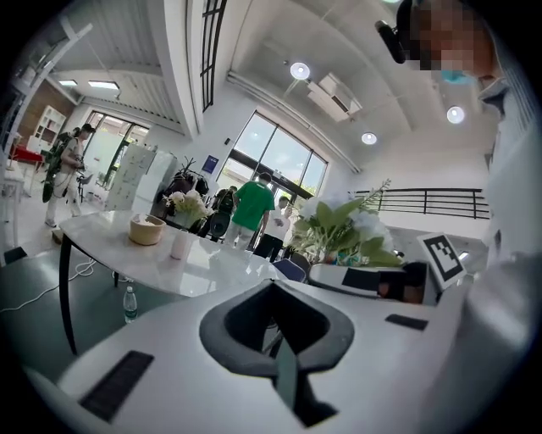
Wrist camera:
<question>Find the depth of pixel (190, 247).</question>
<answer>approx. 2.3 feet</answer>
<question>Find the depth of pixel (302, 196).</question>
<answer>approx. 15.8 feet</answer>
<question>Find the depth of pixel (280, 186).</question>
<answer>approx. 14.6 feet</answer>
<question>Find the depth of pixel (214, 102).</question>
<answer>approx. 10.0 feet</answer>
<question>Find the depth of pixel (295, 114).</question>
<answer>approx. 12.2 feet</answer>
